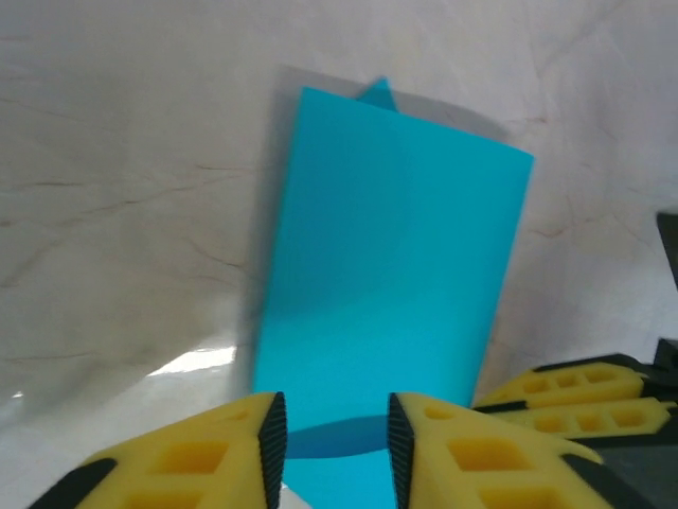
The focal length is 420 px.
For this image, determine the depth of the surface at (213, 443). 7.0 cm.
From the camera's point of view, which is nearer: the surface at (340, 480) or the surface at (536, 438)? The surface at (536, 438).
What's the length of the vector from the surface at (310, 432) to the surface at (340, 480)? 2.4 cm.
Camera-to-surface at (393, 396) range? 8.6 cm.
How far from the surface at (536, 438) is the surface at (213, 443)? 5.4 cm.
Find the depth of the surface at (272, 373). 11.8 cm.
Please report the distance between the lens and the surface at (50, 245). 8.4 cm.
